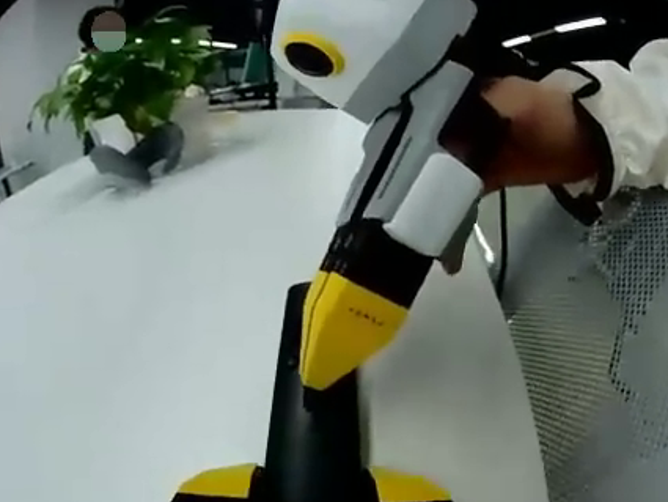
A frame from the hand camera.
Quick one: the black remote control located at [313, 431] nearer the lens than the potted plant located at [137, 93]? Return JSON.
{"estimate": true}
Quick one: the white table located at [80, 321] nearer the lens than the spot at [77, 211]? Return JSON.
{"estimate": true}
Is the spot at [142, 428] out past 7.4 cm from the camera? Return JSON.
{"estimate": true}
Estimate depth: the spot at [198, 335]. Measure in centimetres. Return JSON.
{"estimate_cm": 18.2}
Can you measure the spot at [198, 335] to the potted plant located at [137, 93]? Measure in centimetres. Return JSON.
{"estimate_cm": 49.7}
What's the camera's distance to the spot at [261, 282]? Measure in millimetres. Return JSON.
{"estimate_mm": 230}
